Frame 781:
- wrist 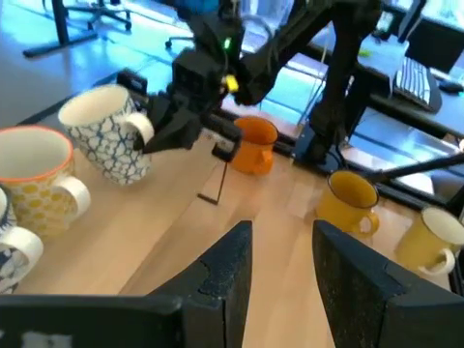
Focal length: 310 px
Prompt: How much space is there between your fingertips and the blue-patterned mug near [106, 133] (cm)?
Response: ~30.6 centimetres

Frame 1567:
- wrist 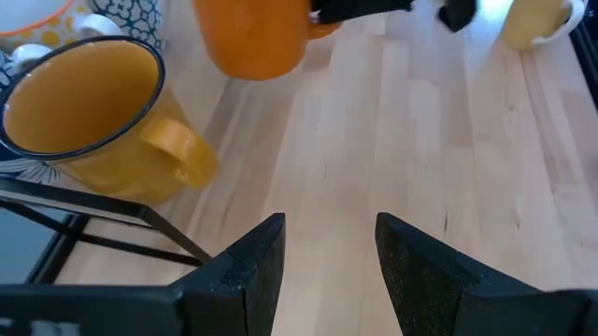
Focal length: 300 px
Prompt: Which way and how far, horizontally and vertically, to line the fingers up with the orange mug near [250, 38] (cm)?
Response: left 5.3 centimetres, up 7.4 centimetres

